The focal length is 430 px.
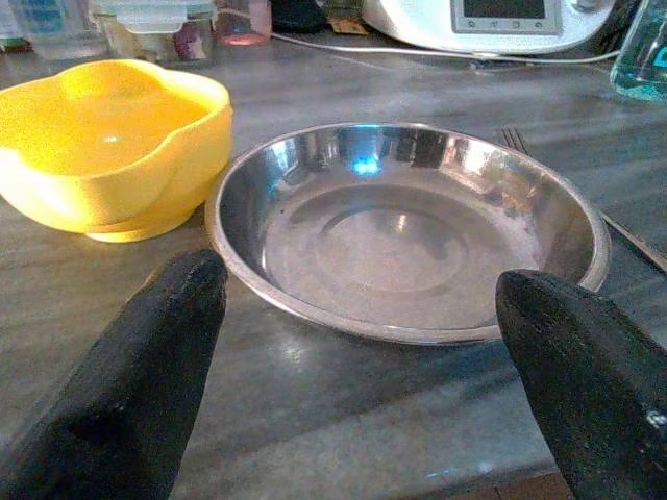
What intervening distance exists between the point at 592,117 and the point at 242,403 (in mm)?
374

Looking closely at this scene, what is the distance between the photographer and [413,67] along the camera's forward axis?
1.497 ft

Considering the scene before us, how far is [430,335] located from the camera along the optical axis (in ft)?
0.392

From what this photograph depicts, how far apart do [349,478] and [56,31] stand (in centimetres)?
52.2

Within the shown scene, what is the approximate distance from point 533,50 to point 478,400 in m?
0.499

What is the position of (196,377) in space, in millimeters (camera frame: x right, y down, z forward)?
(-27, 25, 81)

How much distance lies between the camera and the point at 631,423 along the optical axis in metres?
0.059

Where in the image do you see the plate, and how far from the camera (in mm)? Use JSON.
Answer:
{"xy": [406, 234], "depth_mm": 202}

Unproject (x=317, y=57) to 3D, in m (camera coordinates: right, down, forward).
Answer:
(-0.021, -0.212, 0.464)

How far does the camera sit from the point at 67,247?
7.41 inches

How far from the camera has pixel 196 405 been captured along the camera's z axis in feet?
0.269

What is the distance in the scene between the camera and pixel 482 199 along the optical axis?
0.718 ft

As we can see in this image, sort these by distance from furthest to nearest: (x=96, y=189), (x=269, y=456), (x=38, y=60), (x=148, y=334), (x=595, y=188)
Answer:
1. (x=38, y=60)
2. (x=595, y=188)
3. (x=96, y=189)
4. (x=269, y=456)
5. (x=148, y=334)

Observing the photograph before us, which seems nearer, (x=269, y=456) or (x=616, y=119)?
(x=269, y=456)

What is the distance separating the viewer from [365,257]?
0.622 feet

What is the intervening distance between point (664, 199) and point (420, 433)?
0.219m

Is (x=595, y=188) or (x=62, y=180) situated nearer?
(x=62, y=180)

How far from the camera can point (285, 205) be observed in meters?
0.214
